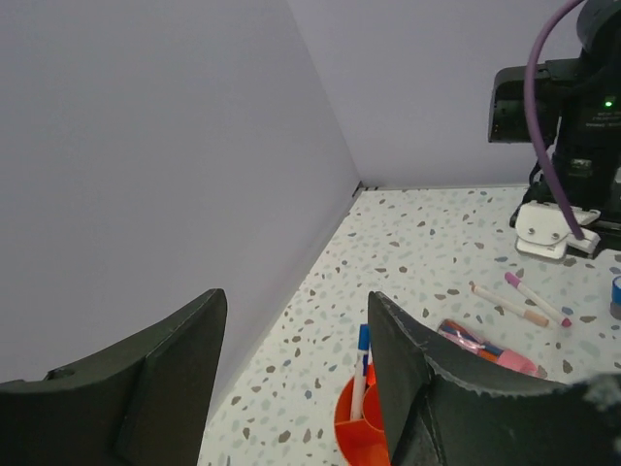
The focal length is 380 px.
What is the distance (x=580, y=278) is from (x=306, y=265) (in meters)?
0.515

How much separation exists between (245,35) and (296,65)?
0.491ft

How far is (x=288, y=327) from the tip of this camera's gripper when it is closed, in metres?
0.606

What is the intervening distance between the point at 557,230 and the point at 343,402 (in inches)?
12.36

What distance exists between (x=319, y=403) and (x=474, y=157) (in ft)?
2.002

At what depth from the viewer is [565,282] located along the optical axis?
0.567 meters

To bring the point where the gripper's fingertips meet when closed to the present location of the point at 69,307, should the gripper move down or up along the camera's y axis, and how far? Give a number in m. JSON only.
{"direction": "down", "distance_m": 0.071}

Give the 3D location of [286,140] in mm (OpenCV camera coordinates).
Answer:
(-65, -206, 816)

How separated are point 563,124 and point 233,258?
0.557 m

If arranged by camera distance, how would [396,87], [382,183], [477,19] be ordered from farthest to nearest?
[382,183] > [396,87] > [477,19]

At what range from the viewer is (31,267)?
1.522 feet

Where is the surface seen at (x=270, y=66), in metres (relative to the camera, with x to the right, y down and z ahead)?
(-0.095, -0.346, 0.770)

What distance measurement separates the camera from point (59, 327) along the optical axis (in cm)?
49.1

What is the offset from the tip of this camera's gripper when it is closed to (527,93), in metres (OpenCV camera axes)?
(0.184, -0.143, 0.164)

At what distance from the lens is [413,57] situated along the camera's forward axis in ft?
2.491

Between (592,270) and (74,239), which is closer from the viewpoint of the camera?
(74,239)

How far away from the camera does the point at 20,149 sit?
1.473 ft

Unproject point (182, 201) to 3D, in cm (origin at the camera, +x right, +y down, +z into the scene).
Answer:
(-22.2, -5.7, 62.6)

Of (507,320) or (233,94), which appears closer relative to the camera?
(507,320)

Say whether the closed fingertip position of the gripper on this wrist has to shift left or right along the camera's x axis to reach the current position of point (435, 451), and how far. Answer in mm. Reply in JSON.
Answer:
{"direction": "right", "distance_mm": 31}

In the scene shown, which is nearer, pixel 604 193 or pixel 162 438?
pixel 162 438

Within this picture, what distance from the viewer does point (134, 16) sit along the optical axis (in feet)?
1.798

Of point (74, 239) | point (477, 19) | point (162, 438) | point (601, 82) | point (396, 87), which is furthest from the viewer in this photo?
point (396, 87)

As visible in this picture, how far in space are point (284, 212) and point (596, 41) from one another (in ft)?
2.027

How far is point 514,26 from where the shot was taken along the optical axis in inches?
25.13

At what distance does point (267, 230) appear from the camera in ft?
2.564

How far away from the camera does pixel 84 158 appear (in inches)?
19.91
